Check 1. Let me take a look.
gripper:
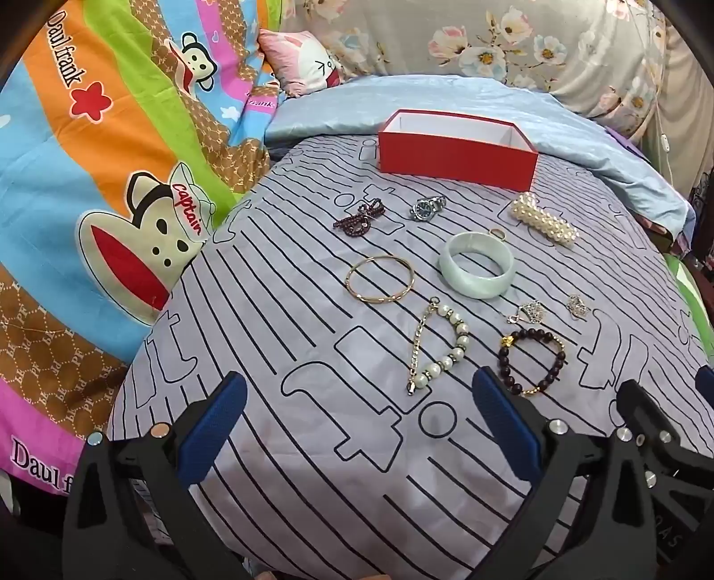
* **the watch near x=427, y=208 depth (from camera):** 30.2 cm
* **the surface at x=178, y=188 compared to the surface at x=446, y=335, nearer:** The surface at x=446, y=335
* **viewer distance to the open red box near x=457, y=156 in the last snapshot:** 32.8 cm
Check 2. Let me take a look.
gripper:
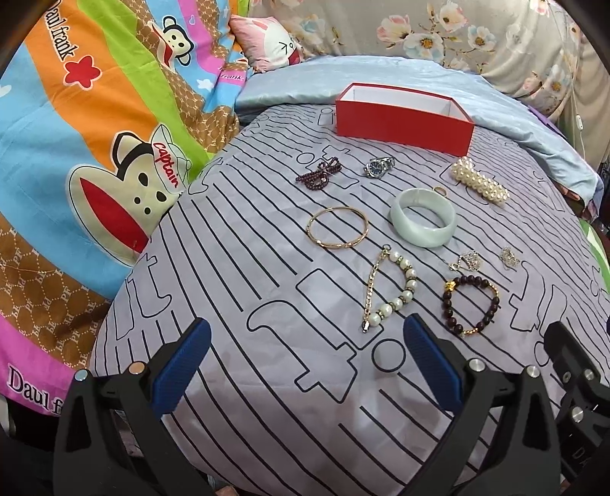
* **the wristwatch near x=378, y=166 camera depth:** 28.5 cm
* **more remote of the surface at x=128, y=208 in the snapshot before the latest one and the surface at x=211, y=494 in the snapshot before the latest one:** The surface at x=128, y=208 in the snapshot before the latest one
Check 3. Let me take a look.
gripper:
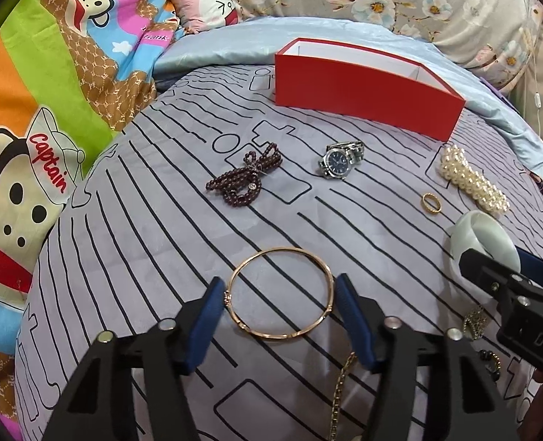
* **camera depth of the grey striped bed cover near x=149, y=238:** 14.2 cm
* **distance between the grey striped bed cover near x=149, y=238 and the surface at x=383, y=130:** 24.7 cm
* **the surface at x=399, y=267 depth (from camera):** 12.7 cm
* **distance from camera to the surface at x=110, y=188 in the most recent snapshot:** 17.0 cm
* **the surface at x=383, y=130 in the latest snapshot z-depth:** 21.3 cm
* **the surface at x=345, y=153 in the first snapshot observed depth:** 45.0 cm
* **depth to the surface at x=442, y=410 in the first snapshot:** 16.2 cm
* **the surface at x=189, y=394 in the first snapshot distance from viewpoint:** 17.7 cm
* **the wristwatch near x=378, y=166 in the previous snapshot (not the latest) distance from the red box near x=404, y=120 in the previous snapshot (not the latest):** 10.9 cm
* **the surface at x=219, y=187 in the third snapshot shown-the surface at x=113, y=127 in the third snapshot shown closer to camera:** The surface at x=219, y=187 in the third snapshot shown
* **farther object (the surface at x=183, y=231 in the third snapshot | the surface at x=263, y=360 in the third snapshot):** The surface at x=183, y=231 in the third snapshot
